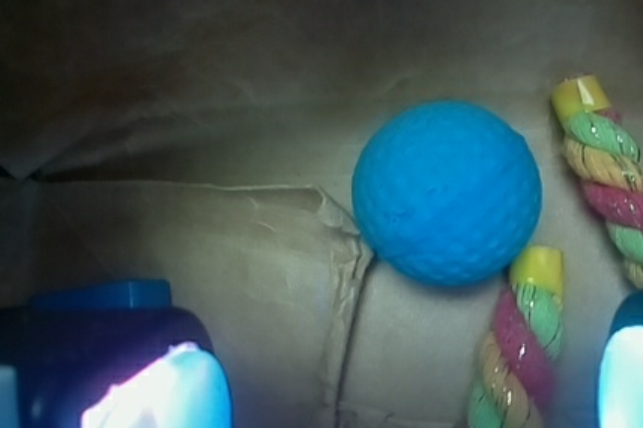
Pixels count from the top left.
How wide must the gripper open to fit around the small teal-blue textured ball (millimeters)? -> 38
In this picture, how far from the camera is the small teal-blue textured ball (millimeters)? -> 93
